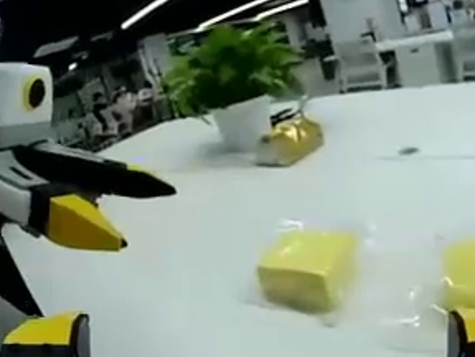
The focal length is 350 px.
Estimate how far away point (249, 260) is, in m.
0.43
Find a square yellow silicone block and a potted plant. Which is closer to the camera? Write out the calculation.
Square yellow silicone block: pixel (307, 270), depth ≈ 31.5 cm
Potted plant: pixel (241, 66), depth ≈ 83.6 cm
Comparison: 31.5 < 83.6
Closer to the camera: square yellow silicone block
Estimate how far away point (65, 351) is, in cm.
7.5
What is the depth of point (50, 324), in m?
0.09
